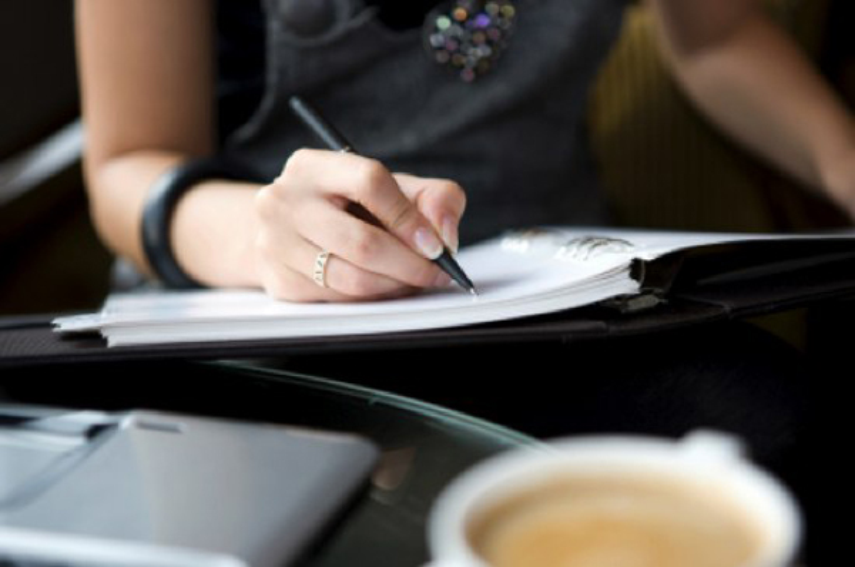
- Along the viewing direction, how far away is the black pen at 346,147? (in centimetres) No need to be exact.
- roughly 77 centimetres
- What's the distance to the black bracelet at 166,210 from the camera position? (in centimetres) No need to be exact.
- roughly 88 centimetres
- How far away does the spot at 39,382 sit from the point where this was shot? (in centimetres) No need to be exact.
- roughly 74 centimetres
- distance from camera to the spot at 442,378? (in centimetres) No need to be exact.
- roughly 73 centimetres
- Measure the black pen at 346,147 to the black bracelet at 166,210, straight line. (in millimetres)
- roughly 138 millimetres
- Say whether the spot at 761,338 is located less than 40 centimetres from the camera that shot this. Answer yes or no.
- no
